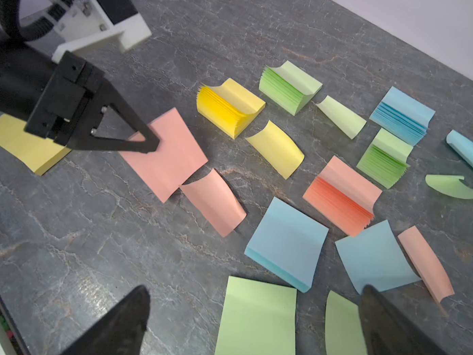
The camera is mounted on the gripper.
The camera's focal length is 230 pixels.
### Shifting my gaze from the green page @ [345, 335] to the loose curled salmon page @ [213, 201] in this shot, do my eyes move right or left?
left

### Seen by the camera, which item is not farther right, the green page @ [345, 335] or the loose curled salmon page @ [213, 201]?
the loose curled salmon page

